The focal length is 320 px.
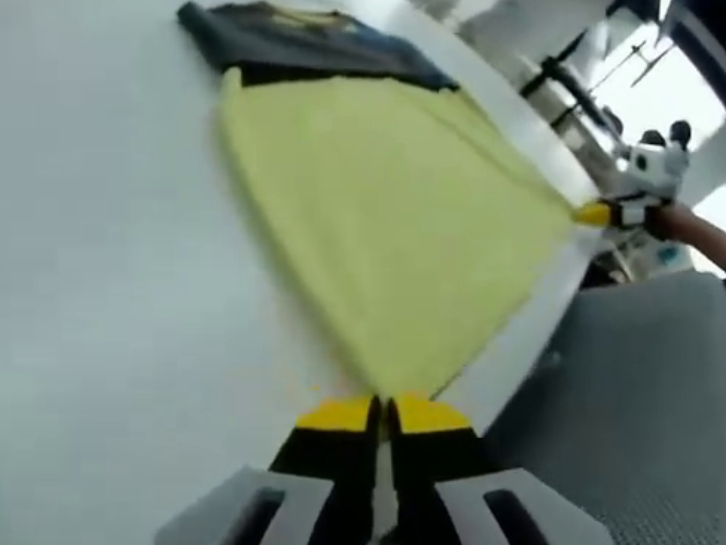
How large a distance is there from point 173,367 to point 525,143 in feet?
1.70

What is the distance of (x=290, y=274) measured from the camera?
149 millimetres

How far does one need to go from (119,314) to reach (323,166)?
0.15m

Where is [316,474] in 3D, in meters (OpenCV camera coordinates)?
(-0.012, 0.049, 0.066)

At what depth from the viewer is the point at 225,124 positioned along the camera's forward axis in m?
0.17

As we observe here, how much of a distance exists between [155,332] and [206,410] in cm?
3.7

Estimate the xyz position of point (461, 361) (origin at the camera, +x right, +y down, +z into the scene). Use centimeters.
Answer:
(5.6, 5.1, 17.0)

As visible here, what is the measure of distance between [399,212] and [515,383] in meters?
0.14

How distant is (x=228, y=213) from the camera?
0.15 meters

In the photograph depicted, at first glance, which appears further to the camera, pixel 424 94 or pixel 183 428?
pixel 424 94

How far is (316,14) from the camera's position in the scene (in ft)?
1.05

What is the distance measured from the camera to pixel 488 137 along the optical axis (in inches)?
13.48

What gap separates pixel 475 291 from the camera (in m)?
0.20

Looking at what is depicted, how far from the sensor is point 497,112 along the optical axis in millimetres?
435

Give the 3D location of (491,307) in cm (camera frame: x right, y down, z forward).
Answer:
(8.7, 2.4, 20.1)

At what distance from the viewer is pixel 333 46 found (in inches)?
10.97

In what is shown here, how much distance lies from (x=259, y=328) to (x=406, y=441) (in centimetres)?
7.9

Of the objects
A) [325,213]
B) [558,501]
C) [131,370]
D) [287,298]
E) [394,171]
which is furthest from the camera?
[394,171]

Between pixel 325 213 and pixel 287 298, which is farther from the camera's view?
pixel 325 213

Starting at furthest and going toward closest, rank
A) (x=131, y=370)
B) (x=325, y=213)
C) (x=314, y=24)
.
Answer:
1. (x=314, y=24)
2. (x=325, y=213)
3. (x=131, y=370)

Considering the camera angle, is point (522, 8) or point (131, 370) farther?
point (522, 8)

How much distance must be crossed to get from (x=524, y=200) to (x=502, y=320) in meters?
0.18

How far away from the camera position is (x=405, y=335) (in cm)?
16.2
